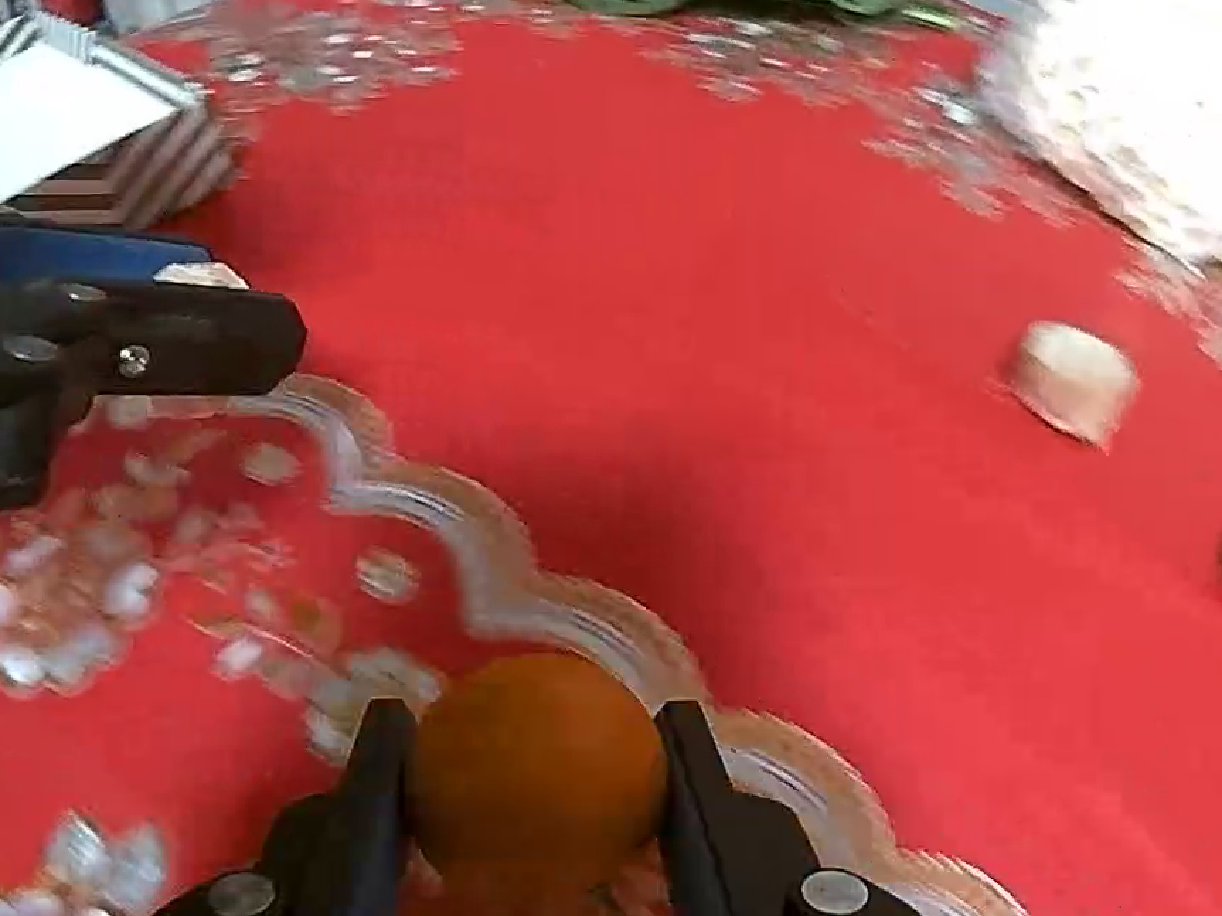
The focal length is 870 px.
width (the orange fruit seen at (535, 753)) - 3cm
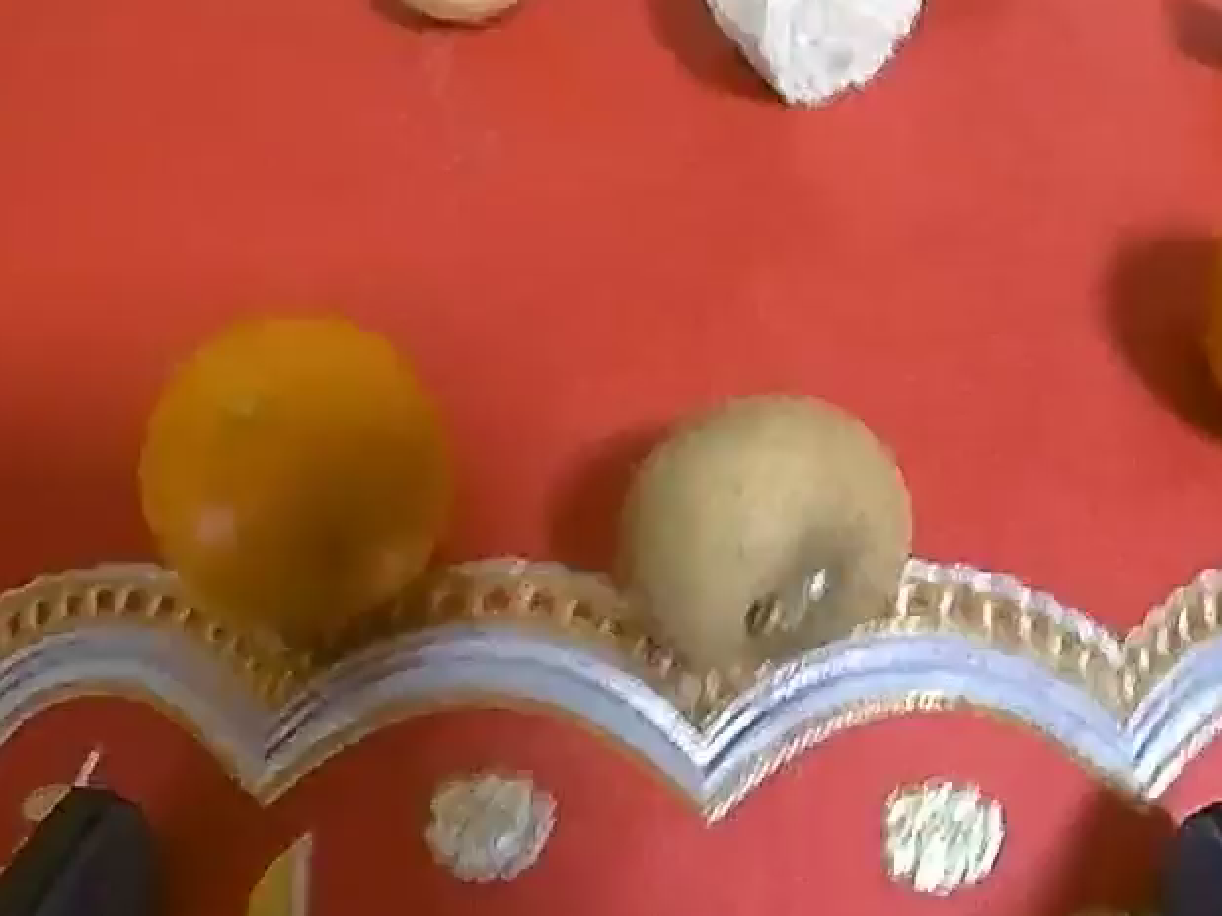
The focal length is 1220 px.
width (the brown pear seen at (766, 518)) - 3cm
